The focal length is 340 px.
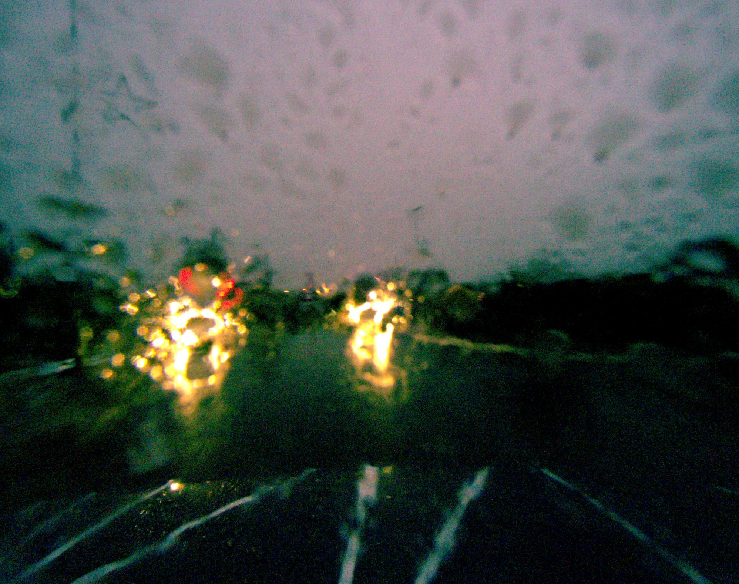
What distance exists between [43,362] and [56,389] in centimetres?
297

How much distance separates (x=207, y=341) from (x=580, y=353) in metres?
13.1

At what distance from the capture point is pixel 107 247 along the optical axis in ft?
40.6

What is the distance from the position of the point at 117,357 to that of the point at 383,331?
34.9 ft

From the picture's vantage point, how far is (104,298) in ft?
34.6

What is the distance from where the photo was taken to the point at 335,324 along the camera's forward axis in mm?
25730

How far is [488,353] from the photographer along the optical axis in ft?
27.0

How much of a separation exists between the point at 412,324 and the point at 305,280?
34877 mm

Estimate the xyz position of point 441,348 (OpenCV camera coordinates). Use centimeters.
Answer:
(208, 162, 964)

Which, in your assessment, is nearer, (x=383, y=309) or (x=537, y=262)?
(x=537, y=262)

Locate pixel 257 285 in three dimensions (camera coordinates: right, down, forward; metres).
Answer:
(-9.27, -0.54, 27.98)

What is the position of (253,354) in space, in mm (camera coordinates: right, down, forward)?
(-3484, 1883, 10161)

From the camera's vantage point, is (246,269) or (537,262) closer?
(537,262)

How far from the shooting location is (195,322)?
13.7m

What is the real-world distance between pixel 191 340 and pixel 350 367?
8.34m

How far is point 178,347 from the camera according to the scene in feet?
43.0

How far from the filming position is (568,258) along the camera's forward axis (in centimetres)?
799

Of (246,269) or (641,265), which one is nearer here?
(641,265)

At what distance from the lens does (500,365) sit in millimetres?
7582

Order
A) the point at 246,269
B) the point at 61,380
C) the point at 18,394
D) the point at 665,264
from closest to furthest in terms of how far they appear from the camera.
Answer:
1. the point at 18,394
2. the point at 61,380
3. the point at 665,264
4. the point at 246,269

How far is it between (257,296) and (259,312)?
4.30ft

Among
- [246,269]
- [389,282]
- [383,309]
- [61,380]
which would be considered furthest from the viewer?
[389,282]

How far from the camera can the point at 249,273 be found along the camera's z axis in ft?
92.5
